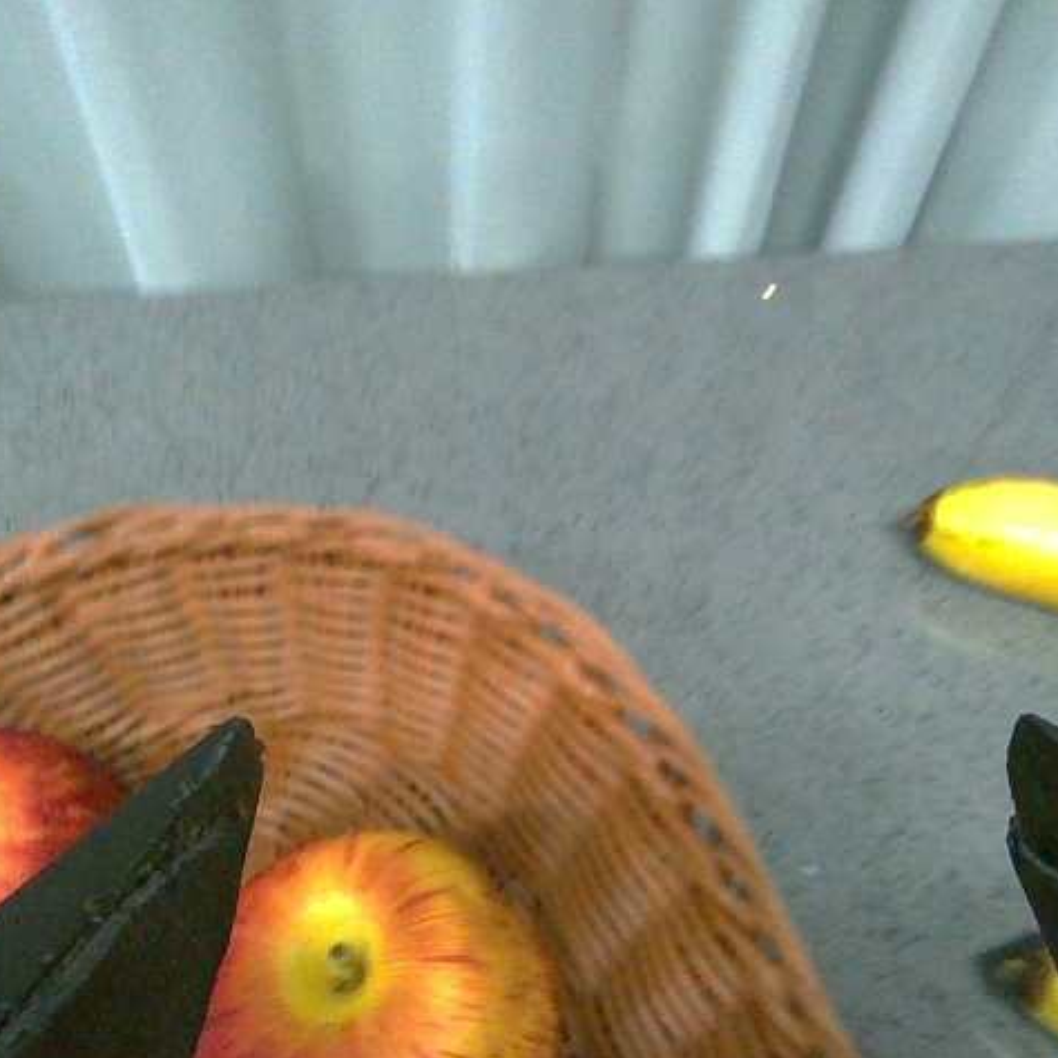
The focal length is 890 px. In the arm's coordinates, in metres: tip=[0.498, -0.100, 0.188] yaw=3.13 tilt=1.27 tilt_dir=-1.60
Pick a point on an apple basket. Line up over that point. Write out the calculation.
Apple basket: at (429, 693)
Spot straight below the gripper: (555, 976)
Offset right in the picture: about -0.031 m
Offset up in the picture: about 0.080 m
Picture right, in the arm's axes = (cos(yaw), sin(yaw)) = (cos(3.13), sin(3.13)) = (-1.000, 0.012)
Picture up, in the arm's axes = (-sin(yaw), cos(yaw)) = (-0.012, -1.000)
Move = offset right * picture right + offset up * picture up = -0.031 * (-1.000, 0.012) + 0.080 * (-0.012, -1.000) = (0.030, -0.080) m
Goal = tip + move = (0.498, -0.100) + (0.030, -0.080) = (0.528, -0.180) m
Length of the move = sqrt(0.030^2 + (-0.080)^2) = 0.085 m
Lined up already (within 0.02 m)? 0.085 >= 0.02, so no
